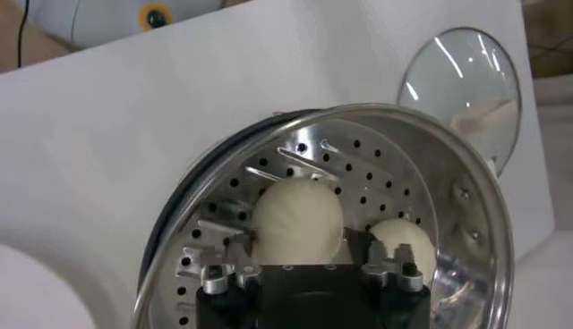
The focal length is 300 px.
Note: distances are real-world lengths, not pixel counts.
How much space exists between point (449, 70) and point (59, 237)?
598mm

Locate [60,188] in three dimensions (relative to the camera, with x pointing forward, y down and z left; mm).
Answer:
(315, 20, 247)

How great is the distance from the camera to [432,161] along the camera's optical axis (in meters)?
0.27

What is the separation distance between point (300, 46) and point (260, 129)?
0.24 m

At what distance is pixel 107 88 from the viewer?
0.32 m

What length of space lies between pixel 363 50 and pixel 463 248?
11.80 inches

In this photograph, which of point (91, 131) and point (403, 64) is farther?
point (403, 64)

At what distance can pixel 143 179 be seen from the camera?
34.5cm

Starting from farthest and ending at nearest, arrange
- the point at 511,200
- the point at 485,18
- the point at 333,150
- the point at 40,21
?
the point at 40,21 > the point at 511,200 > the point at 485,18 > the point at 333,150

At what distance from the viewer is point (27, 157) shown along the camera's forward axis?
0.30 meters

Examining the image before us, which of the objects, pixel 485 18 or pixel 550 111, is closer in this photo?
pixel 485 18

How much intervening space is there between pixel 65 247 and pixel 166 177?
0.13m

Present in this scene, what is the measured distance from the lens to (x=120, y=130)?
1.087ft

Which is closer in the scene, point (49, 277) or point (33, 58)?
point (49, 277)

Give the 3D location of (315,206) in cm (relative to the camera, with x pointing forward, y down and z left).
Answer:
(24.6, 3.1, -2.2)

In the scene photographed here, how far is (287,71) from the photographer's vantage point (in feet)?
1.30

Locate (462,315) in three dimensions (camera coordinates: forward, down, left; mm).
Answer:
(280, 139, -167)

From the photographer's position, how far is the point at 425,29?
1.540ft

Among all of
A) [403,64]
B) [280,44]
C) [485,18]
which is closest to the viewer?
[280,44]

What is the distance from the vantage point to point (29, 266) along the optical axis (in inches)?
11.68

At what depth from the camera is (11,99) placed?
29.3cm

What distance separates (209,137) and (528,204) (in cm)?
63.9

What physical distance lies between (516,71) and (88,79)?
2.255ft
